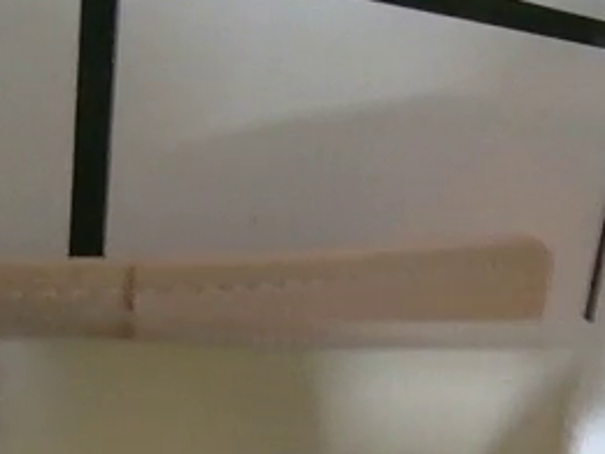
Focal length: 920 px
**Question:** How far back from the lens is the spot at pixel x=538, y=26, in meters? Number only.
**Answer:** 0.132

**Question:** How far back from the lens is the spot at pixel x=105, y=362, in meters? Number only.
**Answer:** 0.091

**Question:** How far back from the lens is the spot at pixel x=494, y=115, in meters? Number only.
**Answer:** 0.130

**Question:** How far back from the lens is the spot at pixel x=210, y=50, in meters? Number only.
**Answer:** 0.096

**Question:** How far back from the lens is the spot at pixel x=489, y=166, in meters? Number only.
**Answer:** 0.132

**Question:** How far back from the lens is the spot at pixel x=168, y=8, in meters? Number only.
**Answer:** 0.092

